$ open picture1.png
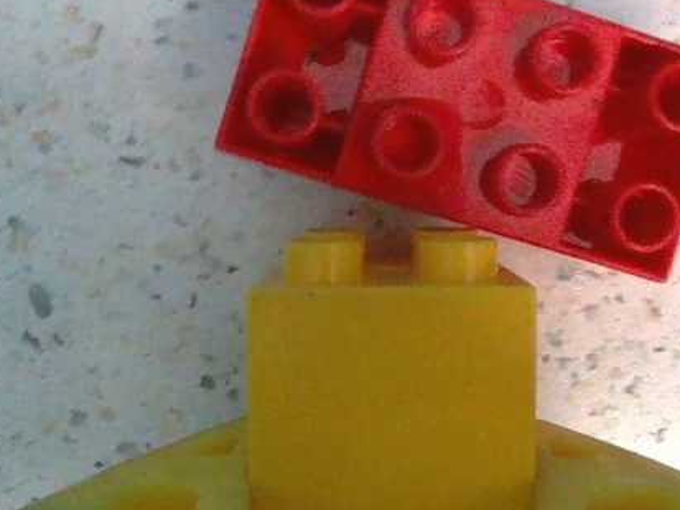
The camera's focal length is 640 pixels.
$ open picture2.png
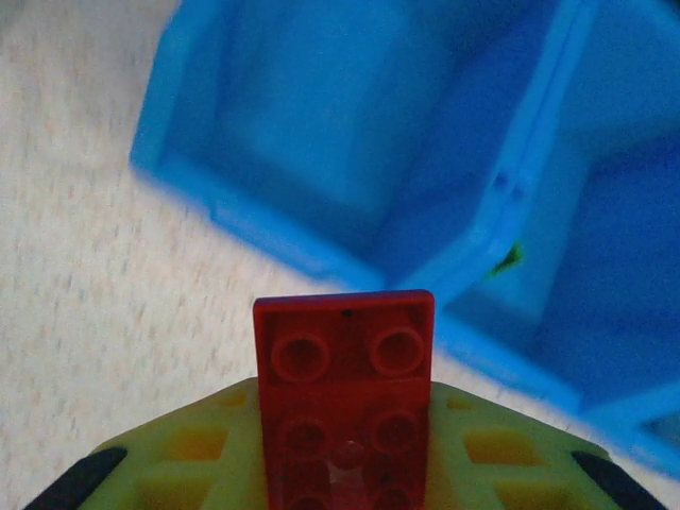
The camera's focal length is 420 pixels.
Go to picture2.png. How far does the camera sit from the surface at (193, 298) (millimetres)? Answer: I'd estimate 241 millimeters.
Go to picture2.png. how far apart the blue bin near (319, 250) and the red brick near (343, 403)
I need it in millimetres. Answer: It's about 138 millimeters.
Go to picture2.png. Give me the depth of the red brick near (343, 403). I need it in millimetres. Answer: That's 76 millimeters.
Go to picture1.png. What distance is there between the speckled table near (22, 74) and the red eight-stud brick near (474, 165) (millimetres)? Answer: About 72 millimeters apart.
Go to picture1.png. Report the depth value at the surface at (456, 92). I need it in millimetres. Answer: About 81 millimeters.
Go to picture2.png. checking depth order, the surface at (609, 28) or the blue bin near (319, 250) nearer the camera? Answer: That's the blue bin near (319, 250).
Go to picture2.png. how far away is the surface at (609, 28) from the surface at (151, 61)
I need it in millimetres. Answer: approx 287 millimeters
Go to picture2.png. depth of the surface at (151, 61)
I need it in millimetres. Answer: Estimated at 249 millimeters.
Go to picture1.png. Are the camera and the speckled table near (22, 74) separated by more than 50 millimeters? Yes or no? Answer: yes
